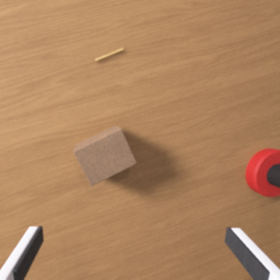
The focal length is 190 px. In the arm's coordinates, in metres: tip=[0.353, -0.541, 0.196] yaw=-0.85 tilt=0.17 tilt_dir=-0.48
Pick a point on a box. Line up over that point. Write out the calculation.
Box: pixel (104, 154)
Going straight down, the gripper lands at: (104, 160)
Gap right in the picture ≈ 0.000 m
Gap up in the picture ≈ 0.008 m
Picture right, in the arm's axes = (cos(yaw), sin(yaw)) = (cos(-0.85), sin(-0.85)) = (0.660, -0.751)
Picture up, in the arm's axes = (-sin(yaw), cos(yaw)) = (0.751, 0.660)
Move = gap right × picture right + gap up × picture up = 0.000 × (0.660, -0.751) + 0.008 × (0.751, 0.660) = (0.006, 0.005) m
Goal = tip + move = (0.353, -0.541) + (0.006, 0.005) = (0.359, -0.536) m
Distance to move = √(0.006² + 0.005²) = 0.008 m
Already lined up (within 0.02 m)? 0.008 < 0.02, so yes
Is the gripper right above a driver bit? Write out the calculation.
Driver bit: pixel (109, 54)
Going straight down, the gripper lands at: (104, 160)
Gap right in the picture ≈ 0.014 m
Gap up in the picture ≈ 0.150 m
Picture right, in the arm's axes = (cos(yaw), sin(yaw)) = (cos(-0.85), sin(-0.85)) = (0.660, -0.751)
Picture up, in the arm's axes = (-sin(yaw), cos(yaw)) = (0.751, 0.660)
Move = gap right × picture right + gap up × picture up = 0.014 × (0.660, -0.751) + 0.150 × (0.751, 0.660) = (0.122, 0.088) m
Goal = tip + move = (0.353, -0.541) + (0.122, 0.088) = (0.475, -0.453) m
Distance to move = √(0.122² + 0.088²) = 0.150 m
Lined up (within 0.02 m)? 0.150 ≥ 0.02, so no
